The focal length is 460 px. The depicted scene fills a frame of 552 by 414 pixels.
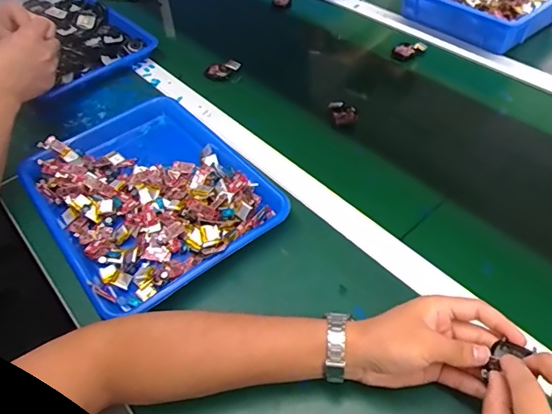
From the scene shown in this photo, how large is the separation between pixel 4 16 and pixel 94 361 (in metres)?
0.586

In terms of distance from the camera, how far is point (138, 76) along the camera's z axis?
0.807 m

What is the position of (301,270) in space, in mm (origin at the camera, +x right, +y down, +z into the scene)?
(28, 73, 520)

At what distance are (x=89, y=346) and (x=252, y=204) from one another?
246 millimetres

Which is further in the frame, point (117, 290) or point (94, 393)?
point (117, 290)

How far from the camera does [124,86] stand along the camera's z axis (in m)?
0.794

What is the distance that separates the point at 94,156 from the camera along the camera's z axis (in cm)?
65.9

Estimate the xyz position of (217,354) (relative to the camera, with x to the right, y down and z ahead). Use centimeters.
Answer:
(-5.1, 12.8, 39.5)

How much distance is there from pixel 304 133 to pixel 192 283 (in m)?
0.275

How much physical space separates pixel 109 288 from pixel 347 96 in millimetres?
1032

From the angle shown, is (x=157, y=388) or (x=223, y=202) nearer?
(x=157, y=388)

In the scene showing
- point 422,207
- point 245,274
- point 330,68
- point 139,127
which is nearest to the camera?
point 245,274

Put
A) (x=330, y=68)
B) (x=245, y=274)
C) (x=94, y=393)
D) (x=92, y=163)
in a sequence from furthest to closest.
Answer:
(x=330, y=68), (x=92, y=163), (x=245, y=274), (x=94, y=393)

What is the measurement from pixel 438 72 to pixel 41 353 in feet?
2.779

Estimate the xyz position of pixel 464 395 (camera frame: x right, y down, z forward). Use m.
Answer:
(0.164, 0.164, 0.397)

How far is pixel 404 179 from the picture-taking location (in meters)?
0.578

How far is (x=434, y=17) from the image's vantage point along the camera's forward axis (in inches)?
33.04

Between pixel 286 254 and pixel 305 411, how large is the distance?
6.85 inches

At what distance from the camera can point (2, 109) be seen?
0.535 m

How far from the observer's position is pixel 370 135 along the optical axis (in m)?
1.504

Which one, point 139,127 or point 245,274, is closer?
point 245,274

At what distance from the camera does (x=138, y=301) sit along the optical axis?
1.644ft

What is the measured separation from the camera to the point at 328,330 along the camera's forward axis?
40.2 cm
